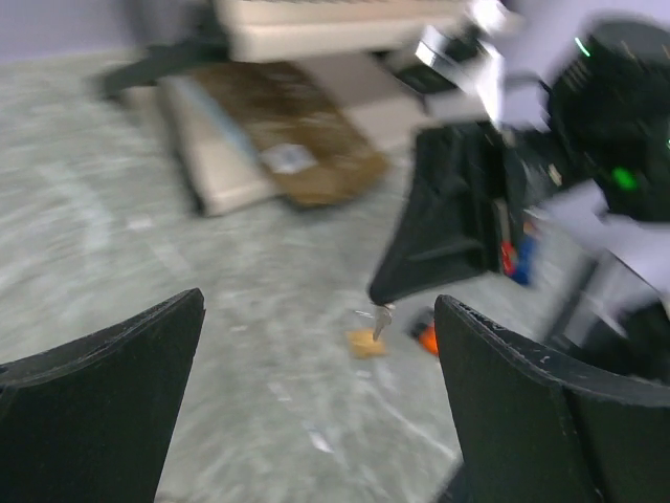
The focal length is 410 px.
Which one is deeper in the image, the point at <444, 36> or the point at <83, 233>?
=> point at <83, 233>
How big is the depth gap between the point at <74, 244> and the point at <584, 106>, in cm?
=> 15.6
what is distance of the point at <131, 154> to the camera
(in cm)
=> 49.7
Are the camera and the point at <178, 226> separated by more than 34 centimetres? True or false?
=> True
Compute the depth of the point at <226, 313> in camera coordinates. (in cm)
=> 42.9
